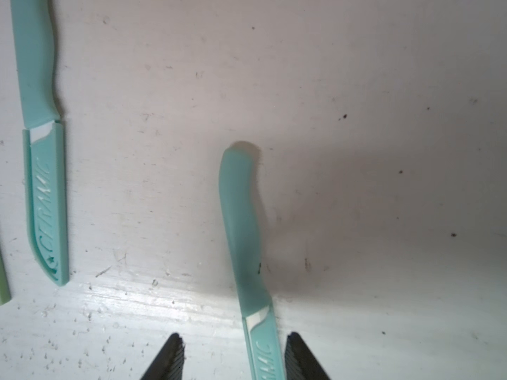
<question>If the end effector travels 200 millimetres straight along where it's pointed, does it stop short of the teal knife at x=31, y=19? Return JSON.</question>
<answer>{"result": false}</answer>
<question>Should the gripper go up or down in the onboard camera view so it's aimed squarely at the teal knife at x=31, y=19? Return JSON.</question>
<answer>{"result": "up"}</answer>
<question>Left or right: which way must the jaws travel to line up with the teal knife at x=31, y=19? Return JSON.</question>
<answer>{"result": "left"}</answer>
